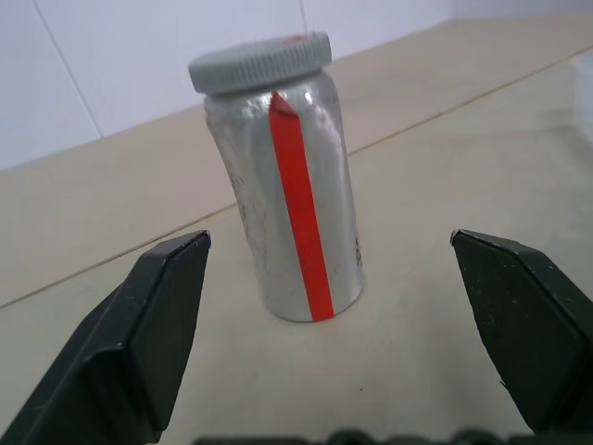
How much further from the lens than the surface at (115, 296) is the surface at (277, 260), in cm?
The gap is 9.7 cm.
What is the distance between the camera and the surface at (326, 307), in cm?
17.3 cm or so.
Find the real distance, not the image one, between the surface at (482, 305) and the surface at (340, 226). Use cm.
~7.7 cm
